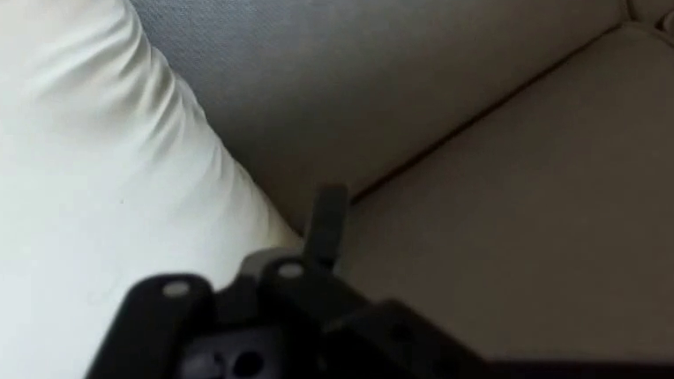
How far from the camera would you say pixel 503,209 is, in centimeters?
approximately 43.7 cm
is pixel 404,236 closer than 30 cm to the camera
no
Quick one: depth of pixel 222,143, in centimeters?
approximately 41.5 cm
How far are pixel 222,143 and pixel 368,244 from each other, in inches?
approximately 4.9 in
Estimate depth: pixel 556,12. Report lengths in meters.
approximately 0.464 m
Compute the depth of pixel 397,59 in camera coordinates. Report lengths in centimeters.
approximately 43.0 cm
